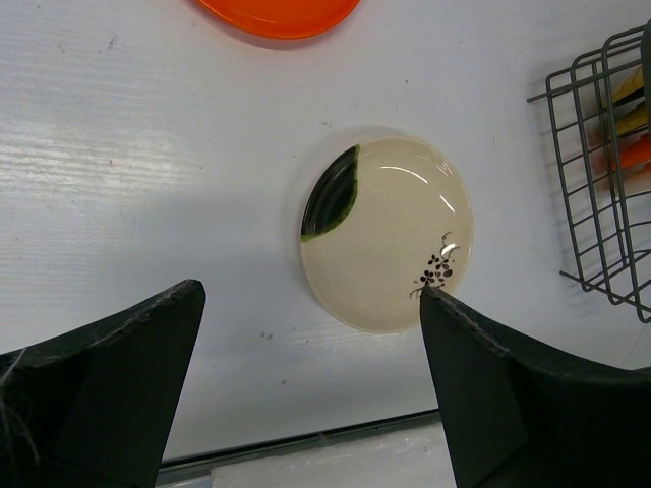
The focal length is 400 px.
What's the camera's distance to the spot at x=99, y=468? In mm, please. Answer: 85 mm.
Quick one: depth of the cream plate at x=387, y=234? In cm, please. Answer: The cream plate at x=387, y=234 sits about 31.2 cm away.
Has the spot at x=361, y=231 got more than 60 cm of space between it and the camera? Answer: nope
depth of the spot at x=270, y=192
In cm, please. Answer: Around 28.0 cm.
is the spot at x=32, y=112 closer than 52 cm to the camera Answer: yep
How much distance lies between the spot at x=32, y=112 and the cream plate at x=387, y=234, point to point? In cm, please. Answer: Looks like 24.1 cm.
